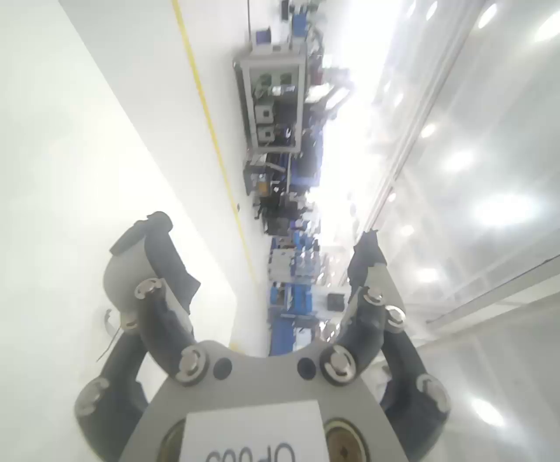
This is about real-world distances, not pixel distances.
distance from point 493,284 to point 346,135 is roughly 3.69 m
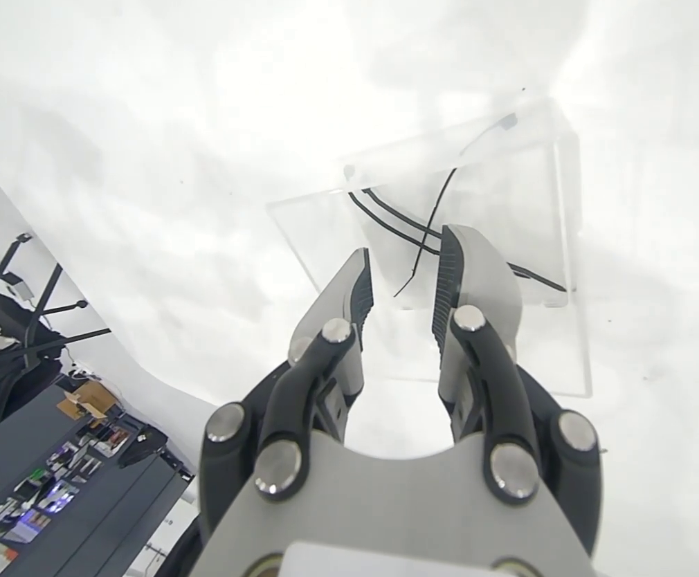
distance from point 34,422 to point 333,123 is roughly 5.44 m
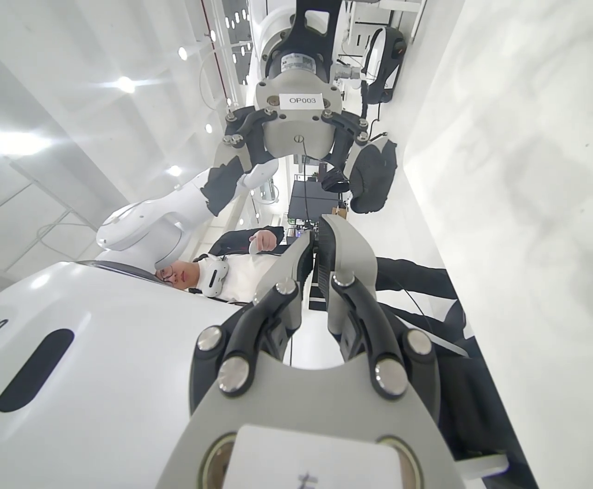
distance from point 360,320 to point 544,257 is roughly 0.20 m
